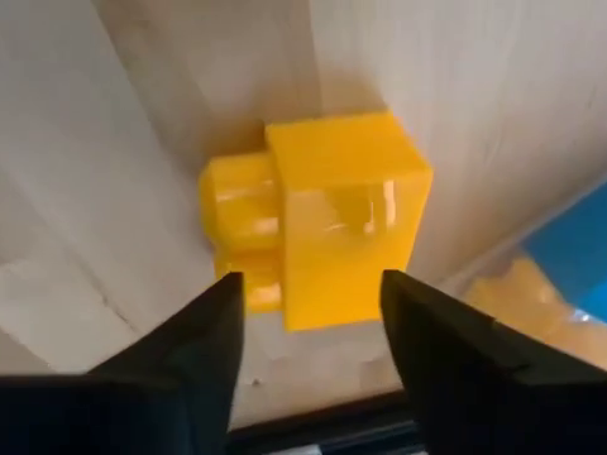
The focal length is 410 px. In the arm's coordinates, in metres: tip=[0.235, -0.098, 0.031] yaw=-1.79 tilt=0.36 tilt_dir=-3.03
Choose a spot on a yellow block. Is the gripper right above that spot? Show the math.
Yellow block: at (318, 221)
Where the gripper would land: (306, 281)
Error right in the picture ≈ 0.003 m
Error up in the picture ≈ 0.019 m
Picture right, in the arm's axes = (cos(yaw), sin(yaw)) = (cos(-1.79), sin(-1.79)) = (-0.217, -0.976)
Picture up, in the arm's axes = (-sin(yaw), cos(yaw)) = (0.976, -0.217)
Move = error right * picture right + error up * picture up = 0.003 * (-0.217, -0.976) + 0.019 * (0.976, -0.217) = (0.018, -0.007) m
New position = tip + move = (0.235, -0.098) + (0.018, -0.007) = (0.253, -0.105) m
Distance to move = sqrt(0.018^2 + (-0.007)^2) = 0.019 m
Lined up (within 0.02 m)? 0.019 < 0.02, so yes
